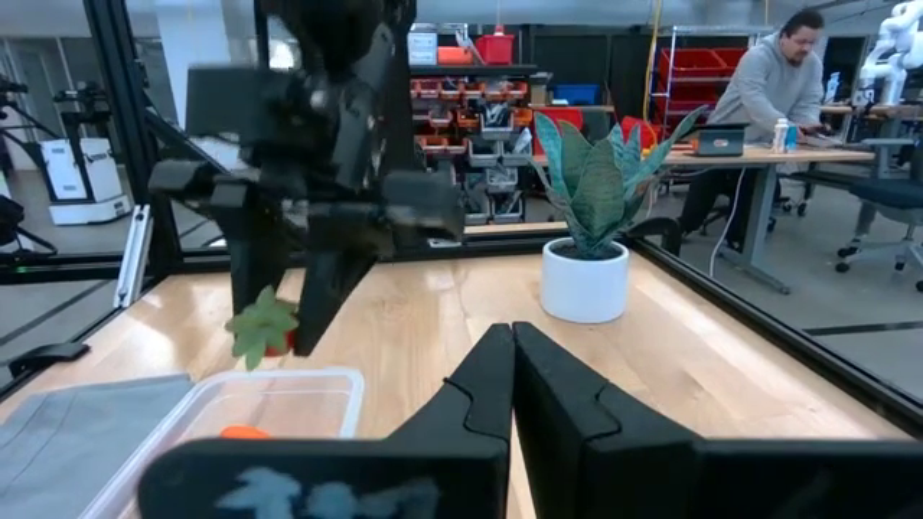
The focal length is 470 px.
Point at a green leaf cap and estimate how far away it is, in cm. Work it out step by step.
Pixel: (271, 332)
Opposite edges: (236, 357), (292, 303)
Apparent size = √((292 − 236)² + (357 − 303)²) = 78 px
True size ≈ 3.8 cm
Distance from the camera = focal length × true size / apparent size = 470 × 3.8 / 78 = 22.9 cm
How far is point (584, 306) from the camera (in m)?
0.498
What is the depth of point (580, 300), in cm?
49.7
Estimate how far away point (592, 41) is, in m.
3.562
